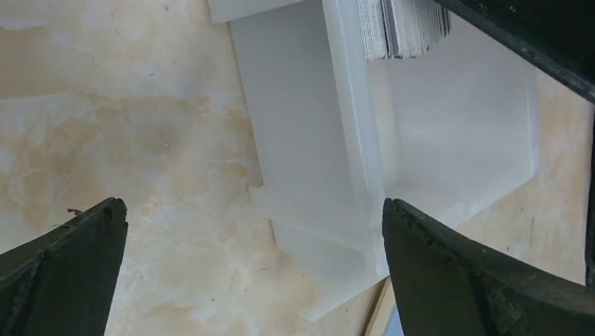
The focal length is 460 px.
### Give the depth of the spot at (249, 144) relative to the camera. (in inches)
8.7 inches, roughly.

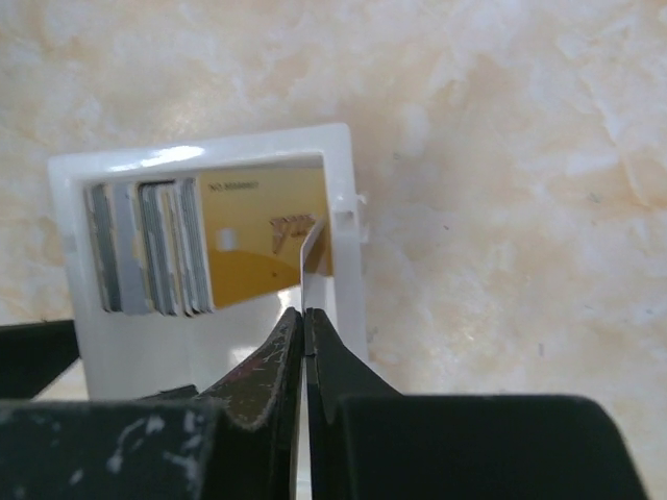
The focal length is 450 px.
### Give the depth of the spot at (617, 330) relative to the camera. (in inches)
9.3 inches, roughly.

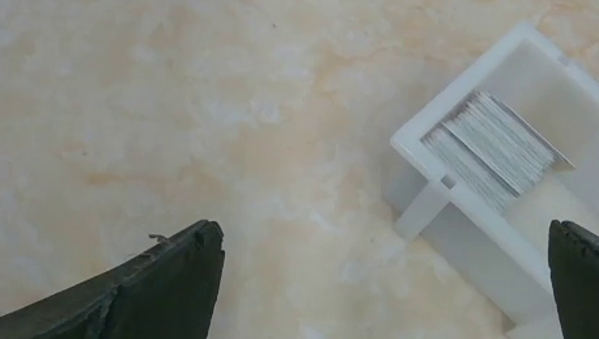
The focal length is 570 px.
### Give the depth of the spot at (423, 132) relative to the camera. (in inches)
10.8 inches, roughly.

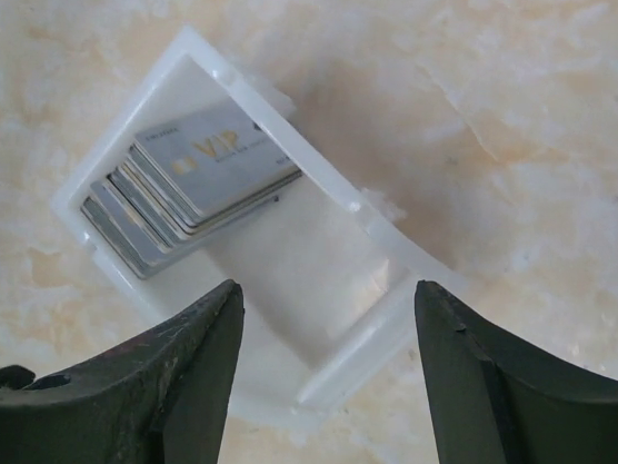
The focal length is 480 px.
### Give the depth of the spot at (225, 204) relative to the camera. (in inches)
9.6 inches, roughly.

